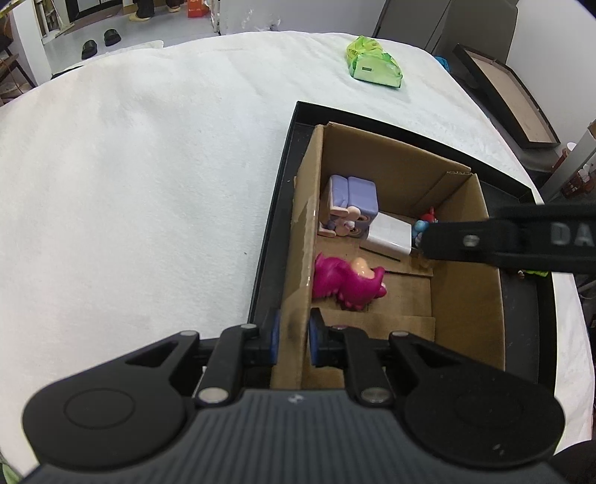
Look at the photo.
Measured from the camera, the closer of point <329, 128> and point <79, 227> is point <329, 128>.
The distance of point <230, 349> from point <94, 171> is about 32.6 centimetres.
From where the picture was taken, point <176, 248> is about 24.9 centimetres away.
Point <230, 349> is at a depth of 8.4 centimetres.
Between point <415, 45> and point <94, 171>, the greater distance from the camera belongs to point <415, 45>.
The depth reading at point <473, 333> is 18.4 centimetres.
